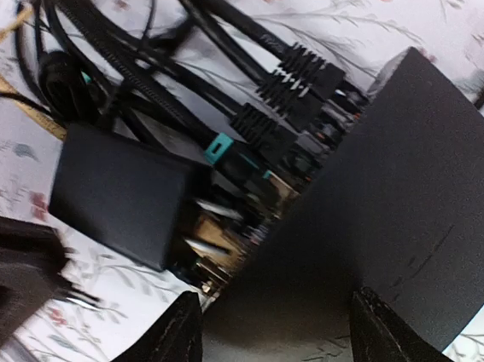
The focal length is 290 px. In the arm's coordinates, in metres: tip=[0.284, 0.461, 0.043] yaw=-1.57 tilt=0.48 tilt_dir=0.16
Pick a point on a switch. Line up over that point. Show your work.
Switch: at (408, 192)
Going straight down, the gripper lands at: (276, 304)
Gap right in the image ~ 0.043 m
Gap up in the image ~ 0.039 m
Image right, in the arm's axes = (cos(yaw), sin(yaw)) = (cos(-1.57), sin(-1.57)) = (0.001, -1.000)
Image up, in the arm's axes = (-sin(yaw), cos(yaw)) = (1.000, 0.001)
Move = gap right * image right + gap up * image up = 0.043 * (0.001, -1.000) + 0.039 * (1.000, 0.001) = (0.039, -0.043) m
Target = tip + move = (0.284, 0.461) + (0.039, -0.043) = (0.323, 0.418) m
Length of the move = sqrt(0.039**2 + (-0.043)**2) = 0.058 m
Already lined up (within 0.02 m)? 0.058 >= 0.02, so no
